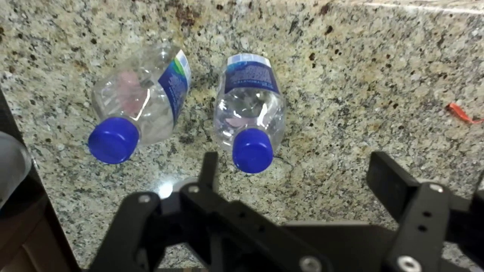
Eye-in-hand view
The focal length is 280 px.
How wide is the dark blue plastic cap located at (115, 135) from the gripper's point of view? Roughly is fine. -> 0.03 m.
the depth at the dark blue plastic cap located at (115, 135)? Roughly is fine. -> 0.19 m.
